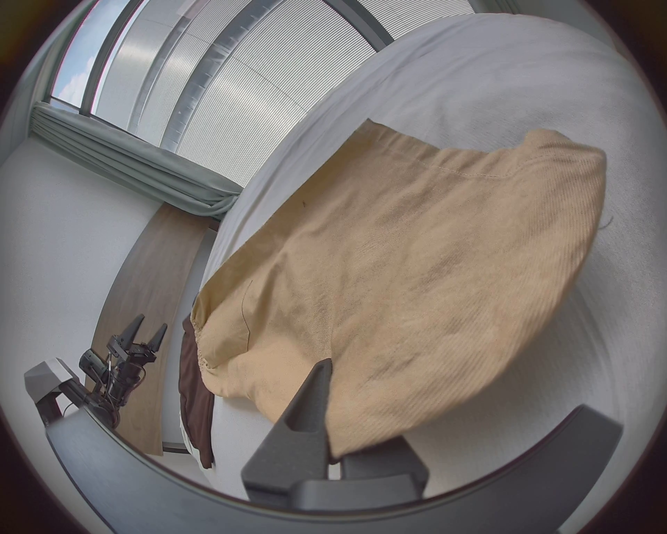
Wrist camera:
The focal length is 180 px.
In the comparison between the point at (213, 333) and the point at (325, 220), the closer to the camera is the point at (325, 220).
From the lens, the point at (409, 126) is about 0.166 metres away.
Seen from the camera, the point at (220, 147) lies at a depth of 0.919 metres.
Measured point to point, the point at (441, 137) and the point at (239, 165) are 1.327 metres apart.
The point at (190, 229) lies at a distance from the point at (213, 333) of about 1.165 metres.
In camera coordinates, the point at (441, 137) has a depth of 0.129 metres.
The camera depth at the point at (239, 165) is 1.057 metres.
